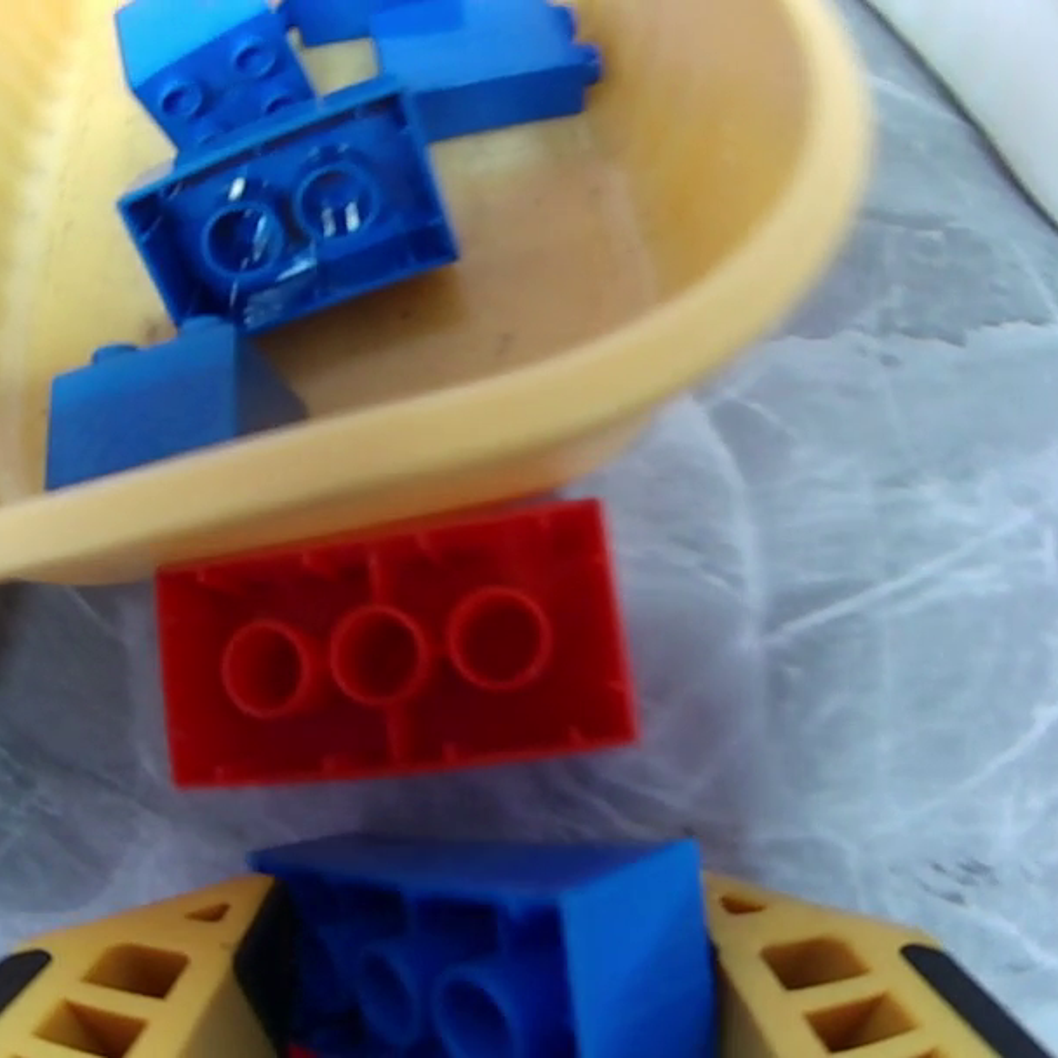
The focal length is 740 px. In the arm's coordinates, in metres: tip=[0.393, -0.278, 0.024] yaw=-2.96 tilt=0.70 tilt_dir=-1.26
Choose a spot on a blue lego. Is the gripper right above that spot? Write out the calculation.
Blue lego: at (568, 907)
Where the gripper would land: (495, 904)
Offset right in the image ≈ 0.009 m
Offset up in the image ≈ 0.011 m
Image right, in the arm's axes = (cos(yaw), sin(yaw)) = (cos(-2.96), sin(-2.96)) = (-0.984, -0.181)
Image up, in the arm's axes = (-sin(yaw), cos(yaw)) = (0.181, -0.984)
Move = offset right × image right + offset up × image up = 0.009 × (-0.984, -0.181) + 0.011 × (0.181, -0.984) = (-0.007, -0.012) m
Goal = tip + move = (0.393, -0.278) + (-0.007, -0.012) = (0.386, -0.290) m
Distance to move = √((-0.007)² + (-0.012)²) = 0.014 m
Lined up (within 0.02 m)? 0.014 < 0.02, so yes
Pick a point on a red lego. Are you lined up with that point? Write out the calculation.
Red lego: at (394, 646)
Where the gripper would land: (495, 904)
Offset right in the image ≈ -0.014 m
Offset up in the image ≈ 0.036 m
Image right, in the arm's axes = (cos(yaw), sin(yaw)) = (cos(-2.96), sin(-2.96)) = (-0.984, -0.181)
Image up, in the arm's axes = (-sin(yaw), cos(yaw)) = (0.181, -0.984)
Move = offset right × image right + offset up × image up = -0.014 × (-0.984, -0.181) + 0.036 × (0.181, -0.984) = (0.020, -0.033) m
Goal = tip + move = (0.393, -0.278) + (0.020, -0.033) = (0.413, -0.311) m
Distance to move = √(0.020² + (-0.033)²) = 0.039 m
Lined up (within 0.02 m)? 0.039 ≥ 0.02, so no
